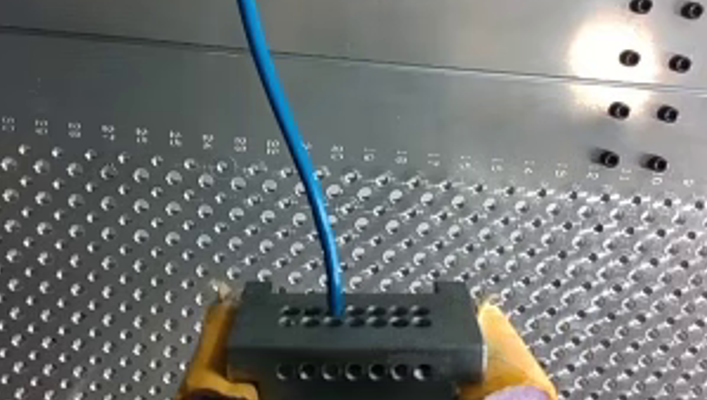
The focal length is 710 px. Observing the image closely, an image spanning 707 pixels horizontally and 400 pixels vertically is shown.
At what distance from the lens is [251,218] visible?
1.478 ft

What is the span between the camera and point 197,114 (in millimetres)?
432

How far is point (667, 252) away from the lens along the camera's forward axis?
1.520 feet

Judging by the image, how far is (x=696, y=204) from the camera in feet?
1.490

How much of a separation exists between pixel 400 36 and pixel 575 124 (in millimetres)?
119

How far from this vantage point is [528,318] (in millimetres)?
472

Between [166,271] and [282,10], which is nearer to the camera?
[282,10]

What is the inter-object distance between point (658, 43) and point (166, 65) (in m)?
0.290

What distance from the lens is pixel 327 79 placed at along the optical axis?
42.8 cm

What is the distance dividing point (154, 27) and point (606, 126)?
276 millimetres

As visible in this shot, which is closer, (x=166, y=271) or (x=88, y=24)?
(x=88, y=24)

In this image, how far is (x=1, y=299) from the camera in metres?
0.464

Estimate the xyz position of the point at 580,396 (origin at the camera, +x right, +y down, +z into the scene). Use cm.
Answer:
(15.6, 13.5, 48.9)

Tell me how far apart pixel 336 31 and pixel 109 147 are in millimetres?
155

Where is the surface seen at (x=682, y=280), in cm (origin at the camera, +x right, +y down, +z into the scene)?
(21.4, 5.3, 46.7)

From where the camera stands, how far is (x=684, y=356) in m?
0.482

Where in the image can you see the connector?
[355,327]
